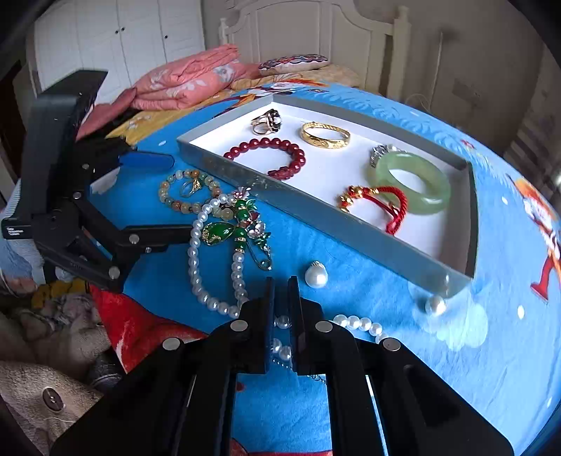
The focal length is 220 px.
Prompt: What is the depth value of point (301, 379)? Tell me briefly.
Response: Roughly 9.5 centimetres.

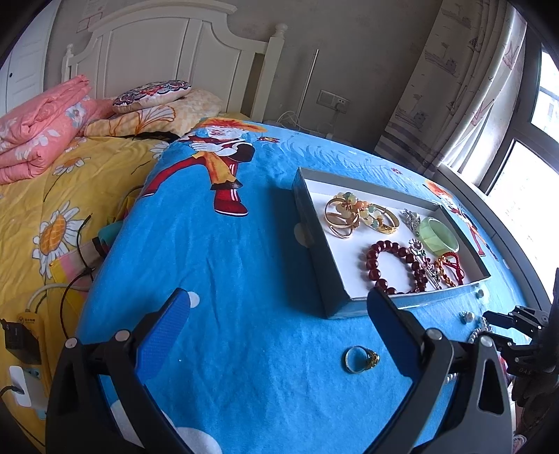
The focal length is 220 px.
Prompt: What is the depth value of point (404, 164)? Tell me briefly.
Response: Roughly 85.5 centimetres.

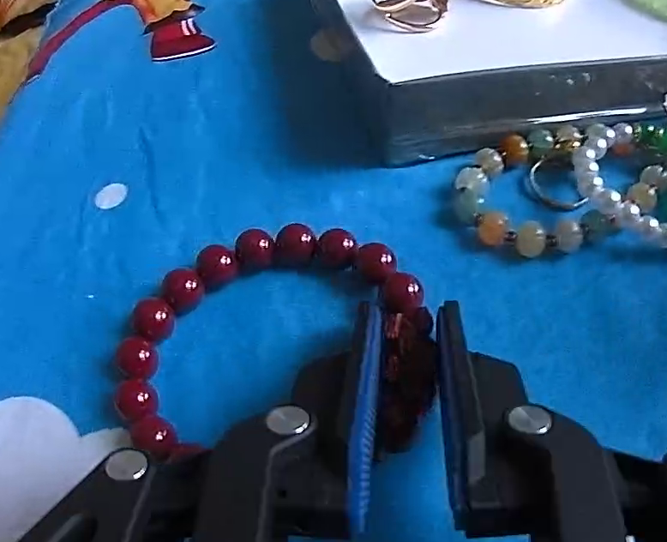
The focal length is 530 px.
Prompt: What is the depth value of point (322, 528)? Tell me briefly.
Response: Roughly 7.1 centimetres.

